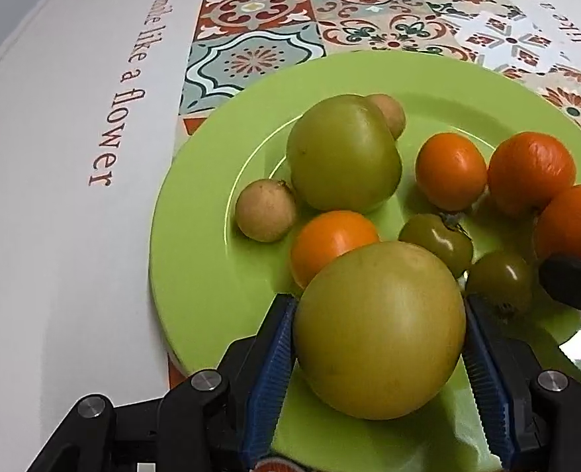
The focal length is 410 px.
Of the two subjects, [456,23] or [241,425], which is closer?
[241,425]

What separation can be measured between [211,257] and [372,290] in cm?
8.8

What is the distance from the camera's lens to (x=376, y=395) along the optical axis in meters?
0.091

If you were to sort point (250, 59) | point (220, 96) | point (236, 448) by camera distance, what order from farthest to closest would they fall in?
point (250, 59)
point (220, 96)
point (236, 448)

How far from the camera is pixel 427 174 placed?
0.521 ft

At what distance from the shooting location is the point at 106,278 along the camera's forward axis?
0.183 m

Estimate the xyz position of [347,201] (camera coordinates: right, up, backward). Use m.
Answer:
(0.022, 0.013, -0.156)

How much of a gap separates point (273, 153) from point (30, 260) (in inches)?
5.92

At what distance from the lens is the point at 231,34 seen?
29.0 centimetres

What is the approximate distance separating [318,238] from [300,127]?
0.046 metres

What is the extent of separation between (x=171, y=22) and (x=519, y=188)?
1.039 ft

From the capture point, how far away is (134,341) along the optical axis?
16.5 cm

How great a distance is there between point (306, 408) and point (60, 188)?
0.632ft

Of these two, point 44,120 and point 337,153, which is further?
point 44,120

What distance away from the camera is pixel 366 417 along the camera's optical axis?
0.326ft

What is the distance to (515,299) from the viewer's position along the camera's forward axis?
125 millimetres

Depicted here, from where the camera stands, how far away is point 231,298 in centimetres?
15.5

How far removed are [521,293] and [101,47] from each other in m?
0.369

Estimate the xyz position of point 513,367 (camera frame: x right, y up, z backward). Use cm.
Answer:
(4.6, -3.0, -7.5)

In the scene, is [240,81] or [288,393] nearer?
[288,393]

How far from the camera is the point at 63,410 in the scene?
0.489 ft

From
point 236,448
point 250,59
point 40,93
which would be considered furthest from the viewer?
point 40,93

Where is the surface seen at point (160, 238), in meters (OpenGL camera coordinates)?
(-0.054, -0.002, -0.164)
